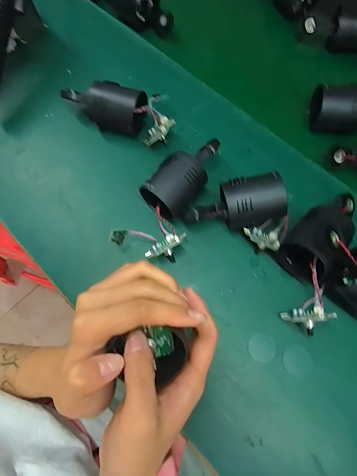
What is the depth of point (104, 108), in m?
0.387
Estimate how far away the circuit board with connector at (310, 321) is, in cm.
32.4
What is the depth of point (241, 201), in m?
0.331
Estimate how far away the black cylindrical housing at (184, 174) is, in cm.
37.6
